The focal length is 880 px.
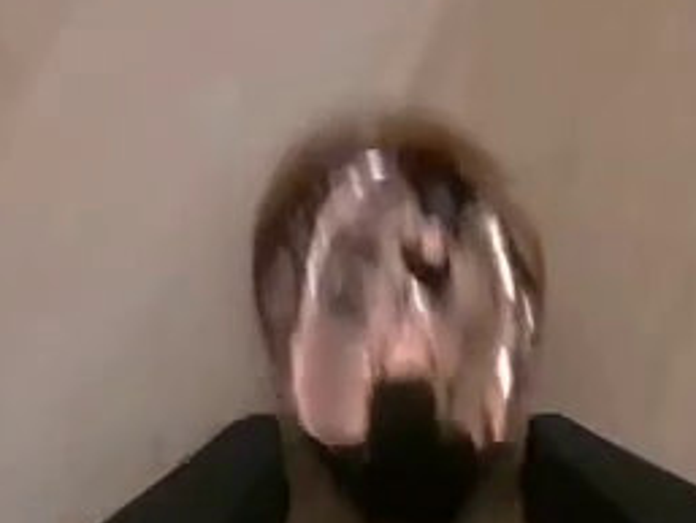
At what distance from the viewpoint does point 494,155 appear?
95 millimetres

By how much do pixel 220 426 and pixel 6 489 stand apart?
0.070 ft

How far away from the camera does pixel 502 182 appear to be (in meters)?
0.094

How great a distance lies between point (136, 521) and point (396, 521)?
0.098 feet

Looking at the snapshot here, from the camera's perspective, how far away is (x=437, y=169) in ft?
0.309

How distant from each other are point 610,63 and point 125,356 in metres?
0.059

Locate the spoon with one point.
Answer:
[394, 285]

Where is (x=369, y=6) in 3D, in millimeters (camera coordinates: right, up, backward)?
(2, 27, -94)

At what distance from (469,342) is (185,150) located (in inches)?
1.40

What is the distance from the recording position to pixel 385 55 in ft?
0.311

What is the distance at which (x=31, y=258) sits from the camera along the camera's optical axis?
8.7 centimetres

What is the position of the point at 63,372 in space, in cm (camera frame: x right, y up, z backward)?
(-2.8, -1.1, -8.5)

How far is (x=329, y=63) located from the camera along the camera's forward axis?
93 mm

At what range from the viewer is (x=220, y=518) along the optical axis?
7.5 cm

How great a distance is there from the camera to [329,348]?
0.092 meters
